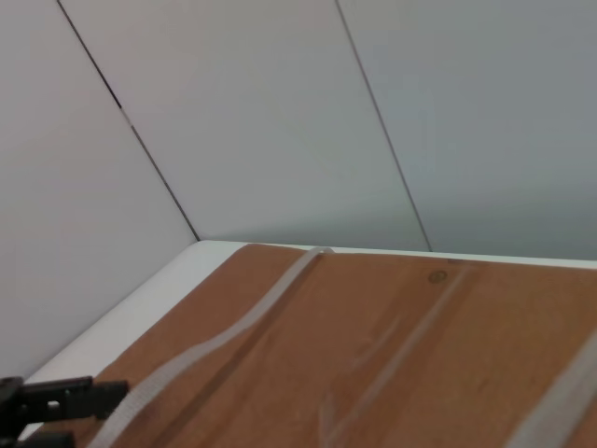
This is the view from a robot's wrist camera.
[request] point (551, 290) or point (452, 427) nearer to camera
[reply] point (452, 427)
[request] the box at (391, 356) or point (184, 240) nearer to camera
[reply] the box at (391, 356)
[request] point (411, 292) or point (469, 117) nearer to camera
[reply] point (411, 292)
